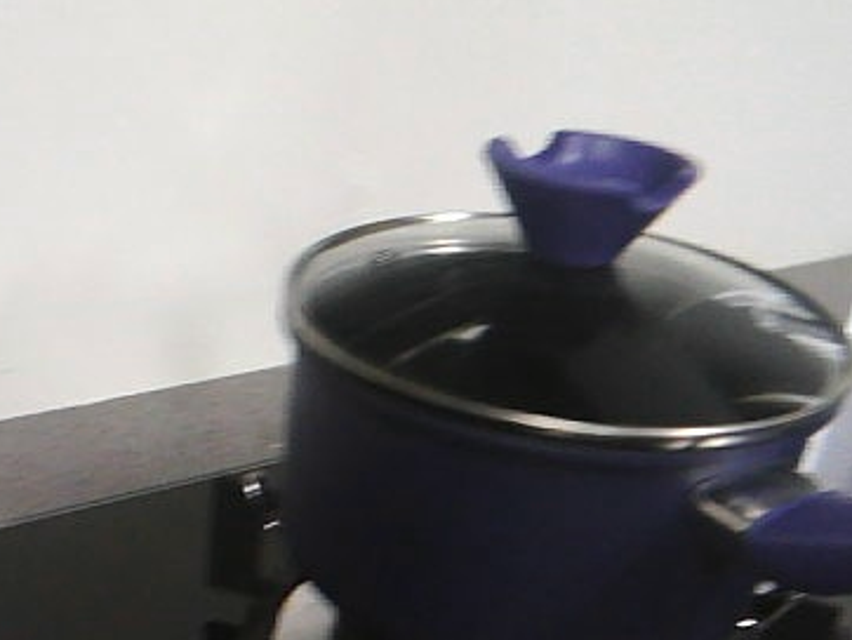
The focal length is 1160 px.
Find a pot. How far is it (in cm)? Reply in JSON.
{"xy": [554, 412], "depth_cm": 29.1}
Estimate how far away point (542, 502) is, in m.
0.303
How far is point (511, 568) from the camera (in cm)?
31.6
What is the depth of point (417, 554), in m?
0.325
